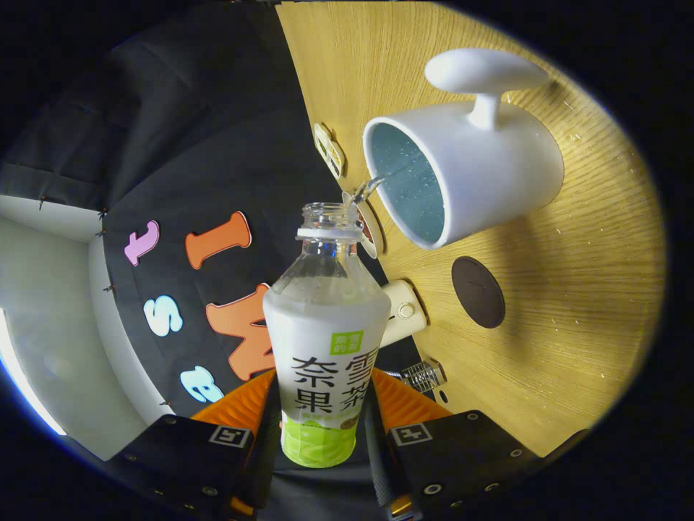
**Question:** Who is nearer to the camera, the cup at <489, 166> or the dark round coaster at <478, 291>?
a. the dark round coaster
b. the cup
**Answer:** b. the cup

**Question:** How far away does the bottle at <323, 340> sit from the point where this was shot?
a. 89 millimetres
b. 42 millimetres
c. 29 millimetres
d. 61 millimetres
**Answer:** a. 89 millimetres

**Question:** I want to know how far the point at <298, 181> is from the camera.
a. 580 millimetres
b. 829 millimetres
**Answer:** b. 829 millimetres

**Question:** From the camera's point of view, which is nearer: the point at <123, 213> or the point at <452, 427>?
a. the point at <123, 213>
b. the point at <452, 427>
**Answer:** b. the point at <452, 427>

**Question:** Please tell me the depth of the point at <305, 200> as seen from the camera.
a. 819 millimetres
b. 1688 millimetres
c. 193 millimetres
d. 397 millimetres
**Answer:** a. 819 millimetres

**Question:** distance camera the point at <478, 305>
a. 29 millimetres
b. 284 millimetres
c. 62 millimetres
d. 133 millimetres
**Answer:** b. 284 millimetres

